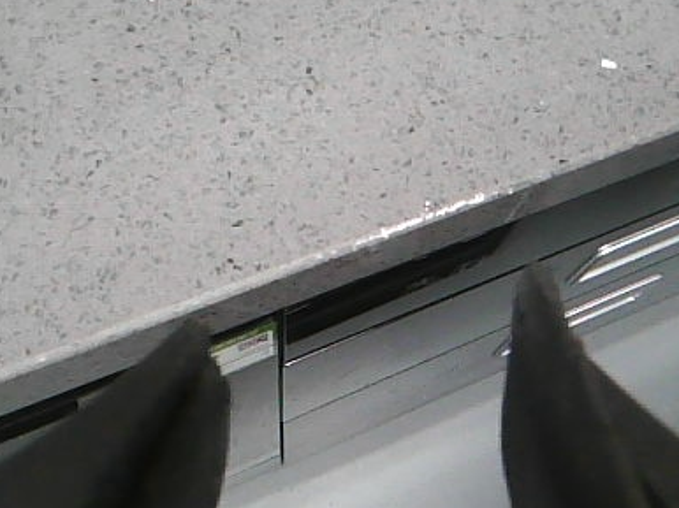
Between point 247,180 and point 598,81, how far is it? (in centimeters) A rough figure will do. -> 13 cm
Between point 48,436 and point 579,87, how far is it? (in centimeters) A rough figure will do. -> 24 cm
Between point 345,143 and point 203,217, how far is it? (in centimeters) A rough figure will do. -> 5 cm
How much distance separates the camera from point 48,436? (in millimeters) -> I'd estimate 90 mm.
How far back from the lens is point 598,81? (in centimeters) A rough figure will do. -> The camera is 29 cm from point 598,81.
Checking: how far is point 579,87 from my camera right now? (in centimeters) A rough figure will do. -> I'd estimate 29 cm.
